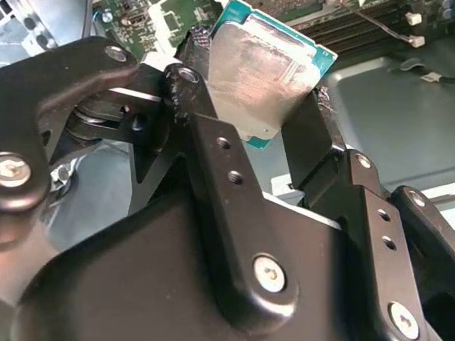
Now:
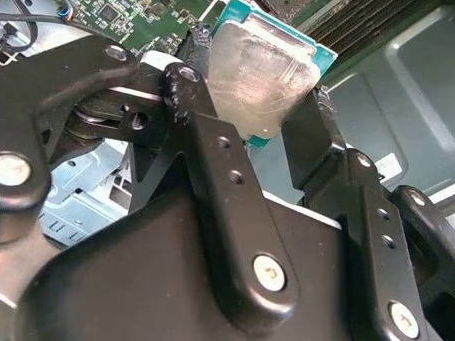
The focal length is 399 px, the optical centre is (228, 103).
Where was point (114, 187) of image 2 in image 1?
hidden
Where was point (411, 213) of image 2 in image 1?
on the gripper
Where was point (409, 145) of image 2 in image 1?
hidden
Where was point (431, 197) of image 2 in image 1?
hidden
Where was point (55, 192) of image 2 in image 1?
out of view
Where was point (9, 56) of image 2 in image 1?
out of view
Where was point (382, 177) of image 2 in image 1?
hidden
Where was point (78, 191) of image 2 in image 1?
out of view
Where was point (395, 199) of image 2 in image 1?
on the gripper
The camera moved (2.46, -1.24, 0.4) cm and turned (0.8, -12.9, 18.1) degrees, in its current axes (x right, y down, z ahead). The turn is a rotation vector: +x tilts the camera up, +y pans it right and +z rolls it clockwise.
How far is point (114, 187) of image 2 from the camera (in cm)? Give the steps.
Same point in image 1: hidden, so can't triangulate
Estimated depth: about 32.1 cm
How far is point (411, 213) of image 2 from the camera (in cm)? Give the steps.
Same point in image 1: it moves with the camera, so can't triangulate
Estimated depth: about 10.6 cm
